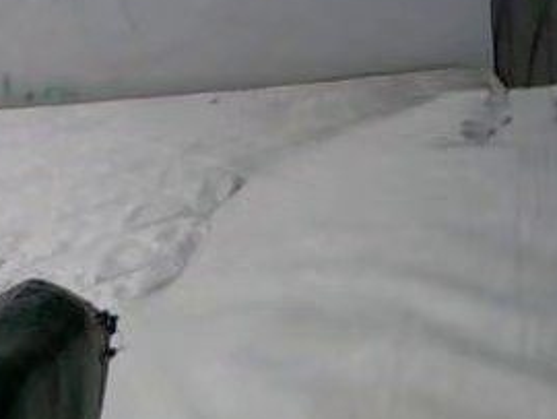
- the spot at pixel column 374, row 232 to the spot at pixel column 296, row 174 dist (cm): 7.4
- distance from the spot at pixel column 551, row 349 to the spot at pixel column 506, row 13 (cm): 100.6
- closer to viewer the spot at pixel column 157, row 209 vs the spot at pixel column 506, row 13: spot at pixel column 157, row 209
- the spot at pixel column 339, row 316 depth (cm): 26.2
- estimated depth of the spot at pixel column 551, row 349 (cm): 21.1
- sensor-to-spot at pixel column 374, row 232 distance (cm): 31.6
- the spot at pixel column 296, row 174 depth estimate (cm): 38.0
